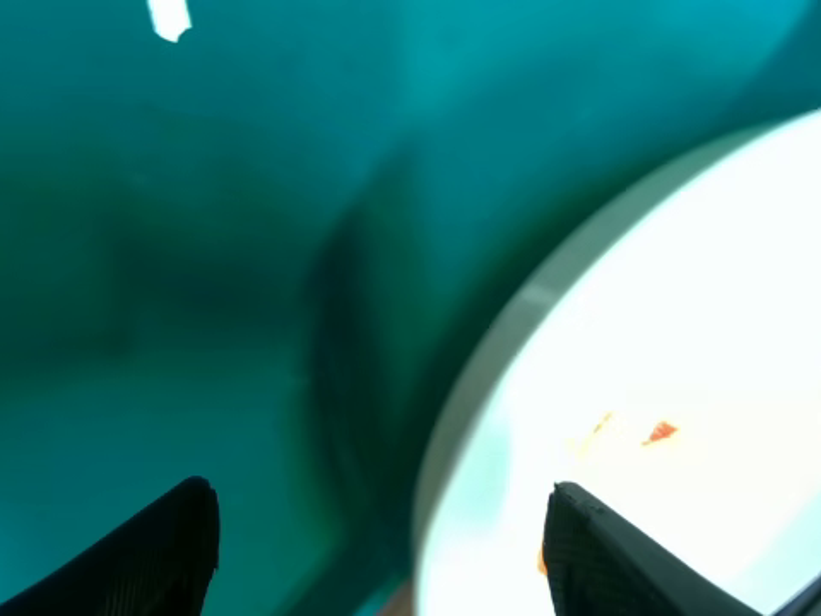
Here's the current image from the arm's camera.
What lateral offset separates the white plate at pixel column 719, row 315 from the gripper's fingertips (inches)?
Right: 3.6 inches
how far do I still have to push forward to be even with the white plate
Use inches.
2.4 inches
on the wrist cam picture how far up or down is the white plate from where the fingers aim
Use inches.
Up: 0.2 inches
